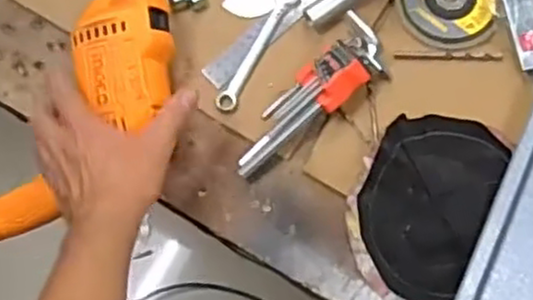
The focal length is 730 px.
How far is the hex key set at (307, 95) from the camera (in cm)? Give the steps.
Edge pixels: (372, 29), (245, 179)
Actual size: about 17.3 cm
Size in pixels = sqrt((372 - 245)^2 + (179 - 29)^2) = 197 px
Distance from the camera = focal length * actual size / size in pixels = 730 * 17.3 / 197 = 64.1 cm
